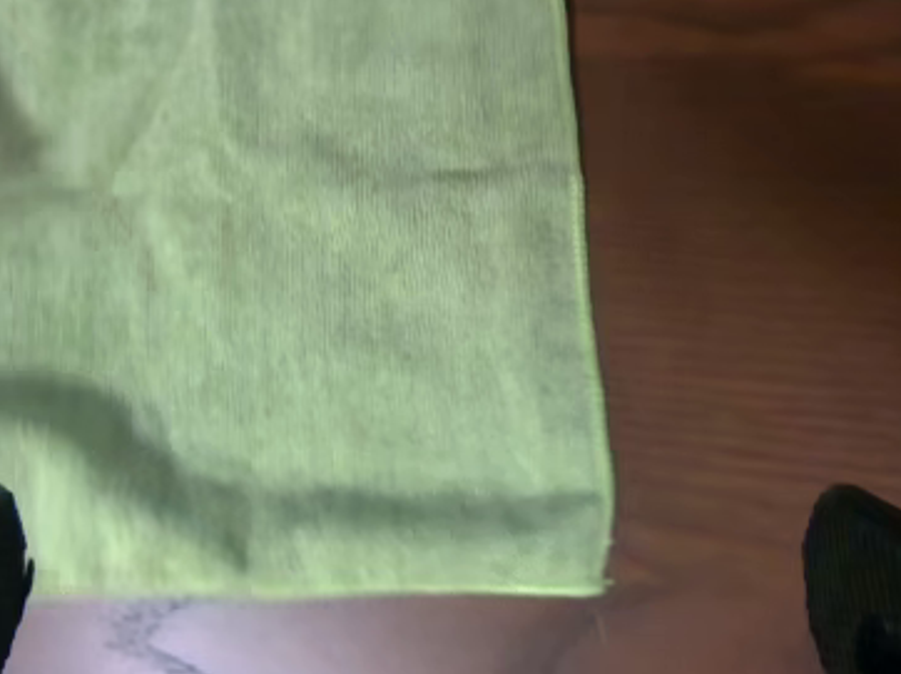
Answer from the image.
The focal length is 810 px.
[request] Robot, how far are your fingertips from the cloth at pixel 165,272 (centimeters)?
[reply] 22.7
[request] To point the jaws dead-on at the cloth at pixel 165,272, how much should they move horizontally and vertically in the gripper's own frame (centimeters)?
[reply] left 9.0 / down 5.9
